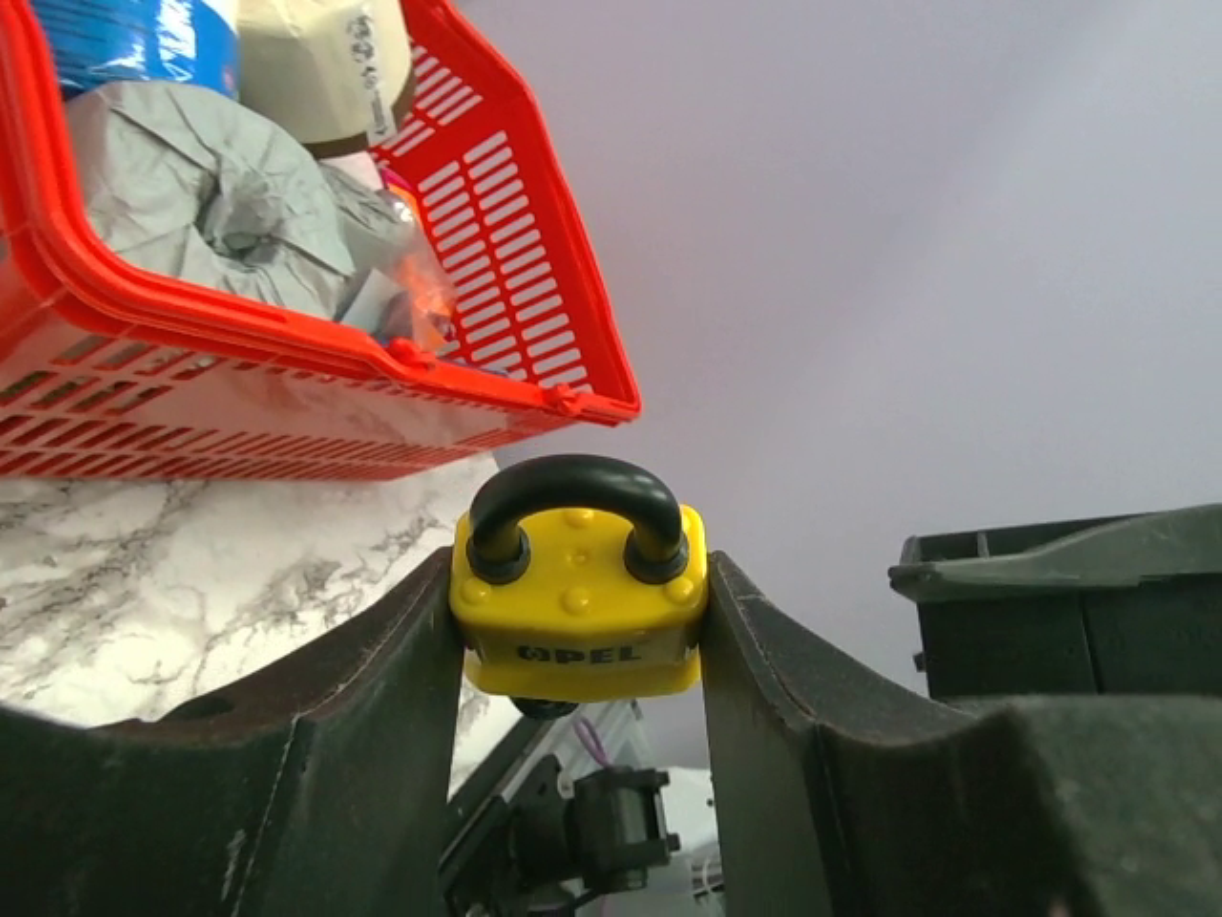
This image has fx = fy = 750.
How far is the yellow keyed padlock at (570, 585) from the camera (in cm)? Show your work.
Physical span: about 4.3 cm
Endpoints: (451, 585), (707, 585)
Span in pixels = 707 - 451 = 256 px
Distance from the camera = focal length * physical span / span in pixels = 750 * 4.3 / 256 = 12.6 cm
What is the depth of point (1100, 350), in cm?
69.0
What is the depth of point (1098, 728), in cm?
3.3
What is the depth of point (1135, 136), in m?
0.653
